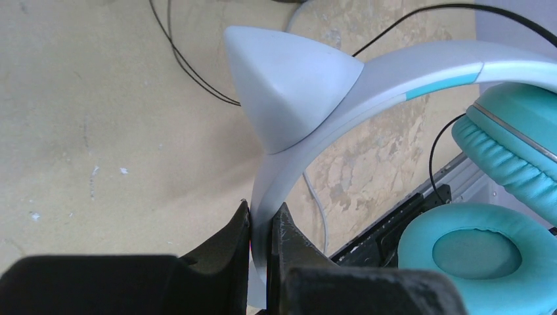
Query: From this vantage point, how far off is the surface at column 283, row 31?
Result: That's 31.4 centimeters.
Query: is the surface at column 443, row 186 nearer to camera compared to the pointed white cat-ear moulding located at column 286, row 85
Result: no
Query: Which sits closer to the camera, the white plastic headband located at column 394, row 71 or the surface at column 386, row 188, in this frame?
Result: It's the white plastic headband located at column 394, row 71.
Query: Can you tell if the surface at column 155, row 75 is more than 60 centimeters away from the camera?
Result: no
